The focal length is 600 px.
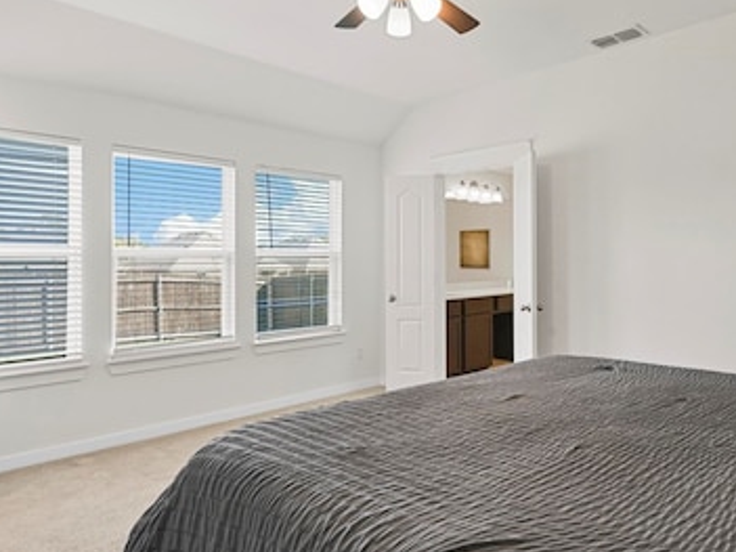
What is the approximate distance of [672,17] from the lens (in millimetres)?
3281

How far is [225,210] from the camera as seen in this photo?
4916mm

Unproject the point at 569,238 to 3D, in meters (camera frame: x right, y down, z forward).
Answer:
(1.44, -0.27, 4.10)

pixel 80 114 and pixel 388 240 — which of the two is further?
pixel 388 240

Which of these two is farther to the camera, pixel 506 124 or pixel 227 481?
pixel 506 124

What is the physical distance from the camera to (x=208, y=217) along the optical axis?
15.9 ft

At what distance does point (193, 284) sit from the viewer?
478cm

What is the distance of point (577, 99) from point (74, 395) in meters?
3.94

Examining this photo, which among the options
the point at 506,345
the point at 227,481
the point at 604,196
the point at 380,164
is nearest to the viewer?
the point at 227,481

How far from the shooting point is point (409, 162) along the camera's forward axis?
18.0 feet

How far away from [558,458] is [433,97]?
4.18m

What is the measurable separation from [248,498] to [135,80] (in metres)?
3.52

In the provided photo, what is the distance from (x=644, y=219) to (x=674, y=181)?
296mm

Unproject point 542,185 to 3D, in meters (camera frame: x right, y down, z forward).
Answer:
(1.30, -0.67, 4.26)

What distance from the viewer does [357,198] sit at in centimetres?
575

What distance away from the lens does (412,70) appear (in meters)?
4.40

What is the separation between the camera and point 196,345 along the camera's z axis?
4715mm

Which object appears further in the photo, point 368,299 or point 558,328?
point 368,299

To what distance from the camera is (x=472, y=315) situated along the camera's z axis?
6428 millimetres

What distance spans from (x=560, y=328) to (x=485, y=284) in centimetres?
330

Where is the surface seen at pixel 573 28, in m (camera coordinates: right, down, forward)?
(1.26, -1.51, 3.48)

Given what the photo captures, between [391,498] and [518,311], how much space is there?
316 centimetres

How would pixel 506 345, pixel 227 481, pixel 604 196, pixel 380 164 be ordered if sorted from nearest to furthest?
pixel 227 481, pixel 604 196, pixel 380 164, pixel 506 345
